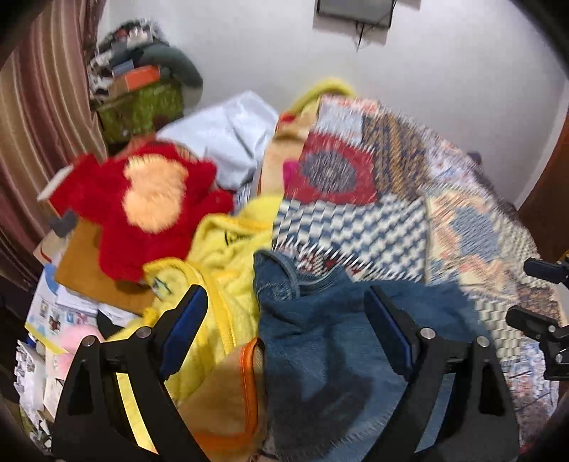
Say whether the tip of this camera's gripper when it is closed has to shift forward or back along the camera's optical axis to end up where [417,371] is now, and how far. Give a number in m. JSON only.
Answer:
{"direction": "back", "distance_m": 0.081}

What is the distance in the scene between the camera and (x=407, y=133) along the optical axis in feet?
1.580

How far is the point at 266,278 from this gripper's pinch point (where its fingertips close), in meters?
0.059

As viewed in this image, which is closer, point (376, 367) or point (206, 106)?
point (376, 367)

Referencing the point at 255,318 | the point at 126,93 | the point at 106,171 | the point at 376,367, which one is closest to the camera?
the point at 376,367

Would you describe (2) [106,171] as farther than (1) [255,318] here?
Yes

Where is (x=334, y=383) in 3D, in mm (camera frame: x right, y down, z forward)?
(39, 120, 135)

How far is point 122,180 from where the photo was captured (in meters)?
0.295

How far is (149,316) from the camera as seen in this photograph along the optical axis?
0.675 ft

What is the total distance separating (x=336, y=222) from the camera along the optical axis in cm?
30.3

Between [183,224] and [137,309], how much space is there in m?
0.169

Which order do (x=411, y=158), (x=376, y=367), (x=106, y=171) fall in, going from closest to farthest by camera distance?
1. (x=376, y=367)
2. (x=106, y=171)
3. (x=411, y=158)

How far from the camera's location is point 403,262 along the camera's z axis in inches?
11.26

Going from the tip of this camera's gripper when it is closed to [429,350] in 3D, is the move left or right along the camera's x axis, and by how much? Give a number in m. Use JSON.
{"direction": "right", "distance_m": 0.051}

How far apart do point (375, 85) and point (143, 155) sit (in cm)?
130.6

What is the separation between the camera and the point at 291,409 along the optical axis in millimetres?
128

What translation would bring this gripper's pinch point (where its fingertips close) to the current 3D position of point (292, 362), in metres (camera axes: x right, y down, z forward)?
(0.006, 0.069, 0.016)

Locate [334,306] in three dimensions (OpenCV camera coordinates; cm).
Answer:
(3.9, 6.2, 16.5)

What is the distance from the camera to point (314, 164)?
0.421m

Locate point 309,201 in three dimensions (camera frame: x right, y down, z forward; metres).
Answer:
(0.040, -0.044, 0.348)

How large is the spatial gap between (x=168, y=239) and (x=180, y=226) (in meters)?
0.029

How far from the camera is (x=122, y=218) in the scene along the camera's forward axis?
0.270 meters

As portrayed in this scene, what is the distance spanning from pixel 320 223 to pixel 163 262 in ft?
0.743

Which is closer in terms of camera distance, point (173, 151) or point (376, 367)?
point (376, 367)

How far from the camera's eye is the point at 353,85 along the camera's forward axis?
1070 millimetres

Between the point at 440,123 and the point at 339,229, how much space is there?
4.766 feet

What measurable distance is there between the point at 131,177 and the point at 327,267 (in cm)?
34.6
